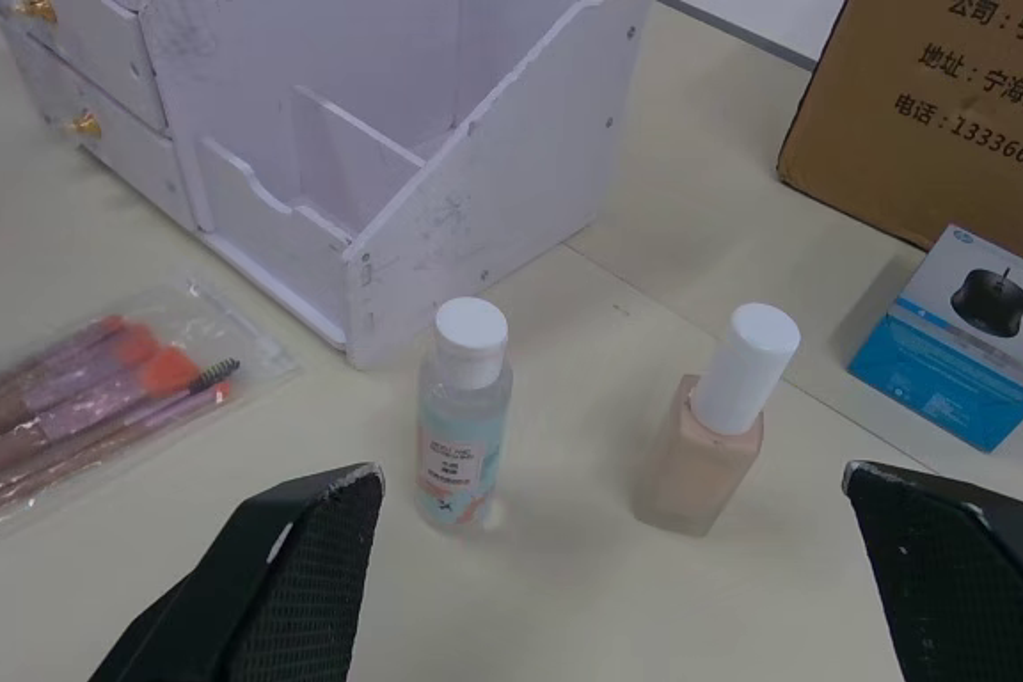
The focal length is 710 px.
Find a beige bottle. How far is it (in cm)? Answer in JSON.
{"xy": [707, 448], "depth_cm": 25.6}
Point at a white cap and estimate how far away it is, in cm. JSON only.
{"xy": [759, 347], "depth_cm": 22.7}
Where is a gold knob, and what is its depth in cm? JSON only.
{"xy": [84, 125], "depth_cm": 34.8}
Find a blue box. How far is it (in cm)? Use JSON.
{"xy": [968, 347], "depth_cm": 33.7}
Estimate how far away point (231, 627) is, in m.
0.061
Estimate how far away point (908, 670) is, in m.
0.086
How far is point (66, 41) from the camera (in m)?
0.314
